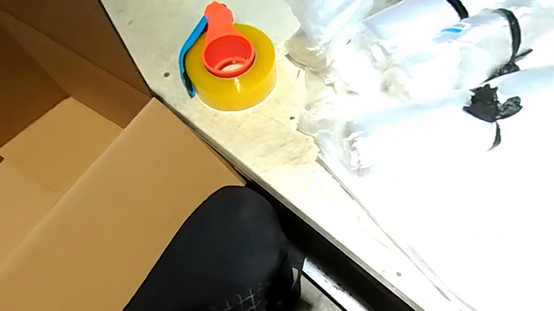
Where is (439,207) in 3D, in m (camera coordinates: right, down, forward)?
(0.196, 0.063, 0.422)

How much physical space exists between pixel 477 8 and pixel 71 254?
62.5cm

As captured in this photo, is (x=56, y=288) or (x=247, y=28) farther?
(x=247, y=28)

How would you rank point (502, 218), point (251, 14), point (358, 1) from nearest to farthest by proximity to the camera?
point (502, 218) → point (358, 1) → point (251, 14)

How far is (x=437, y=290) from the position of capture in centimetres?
39.5

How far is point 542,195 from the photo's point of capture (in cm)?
40.4

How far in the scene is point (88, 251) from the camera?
434mm

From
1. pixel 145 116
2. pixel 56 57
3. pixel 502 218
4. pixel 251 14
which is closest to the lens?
pixel 502 218

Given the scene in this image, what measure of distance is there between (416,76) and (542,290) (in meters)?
0.280

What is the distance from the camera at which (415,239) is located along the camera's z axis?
419 mm

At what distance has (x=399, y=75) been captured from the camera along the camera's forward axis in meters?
0.473

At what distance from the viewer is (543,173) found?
0.414m

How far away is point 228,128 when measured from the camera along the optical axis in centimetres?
51.3

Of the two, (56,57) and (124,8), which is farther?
(56,57)

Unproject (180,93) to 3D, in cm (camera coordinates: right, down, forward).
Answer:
(-15.1, -9.7, 54.5)

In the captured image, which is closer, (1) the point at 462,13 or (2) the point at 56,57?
(1) the point at 462,13

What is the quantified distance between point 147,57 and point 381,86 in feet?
1.225

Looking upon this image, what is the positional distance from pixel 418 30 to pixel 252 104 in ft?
0.840

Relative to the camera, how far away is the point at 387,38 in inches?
19.01

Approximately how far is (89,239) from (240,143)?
0.226 meters

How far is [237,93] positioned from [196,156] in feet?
0.365

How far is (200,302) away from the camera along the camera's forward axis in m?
0.382

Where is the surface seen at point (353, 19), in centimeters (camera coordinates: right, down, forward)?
(11.5, -20.5, 52.8)
